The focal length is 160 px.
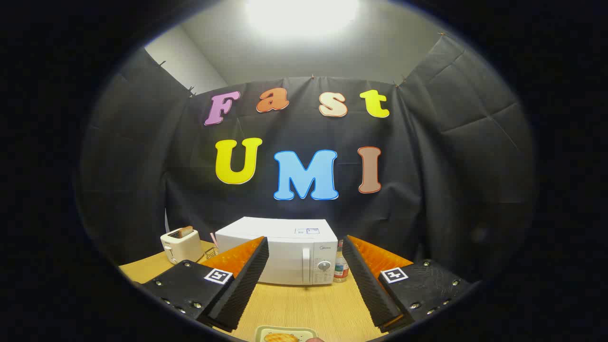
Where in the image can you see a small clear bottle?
[340, 269]

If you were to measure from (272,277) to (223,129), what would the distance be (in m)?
1.01

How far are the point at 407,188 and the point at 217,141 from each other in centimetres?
123.0

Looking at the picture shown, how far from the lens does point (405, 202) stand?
29.88 inches

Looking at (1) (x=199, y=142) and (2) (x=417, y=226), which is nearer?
(2) (x=417, y=226)

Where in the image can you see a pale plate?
[284,331]

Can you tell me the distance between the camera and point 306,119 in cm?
89.1

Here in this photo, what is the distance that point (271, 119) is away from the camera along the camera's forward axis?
0.91 meters

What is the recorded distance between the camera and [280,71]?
189.6 centimetres

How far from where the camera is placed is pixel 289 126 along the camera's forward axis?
88.6cm

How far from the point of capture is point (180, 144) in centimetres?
83.1

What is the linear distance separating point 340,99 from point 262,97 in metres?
0.55

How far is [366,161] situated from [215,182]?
0.91m

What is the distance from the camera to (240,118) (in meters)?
0.92

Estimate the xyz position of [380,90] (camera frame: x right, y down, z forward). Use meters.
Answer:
(0.539, -0.744, 0.909)

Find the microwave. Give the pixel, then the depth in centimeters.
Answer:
[284, 254], 41.0 centimeters

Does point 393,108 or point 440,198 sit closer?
point 440,198

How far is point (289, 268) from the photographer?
0.41 metres

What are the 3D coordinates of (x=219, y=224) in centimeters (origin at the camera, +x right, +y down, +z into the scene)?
(-54.4, 33.4, 79.5)

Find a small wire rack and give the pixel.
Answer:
[212, 250]

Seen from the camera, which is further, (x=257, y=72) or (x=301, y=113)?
(x=257, y=72)

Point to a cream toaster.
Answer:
(181, 245)
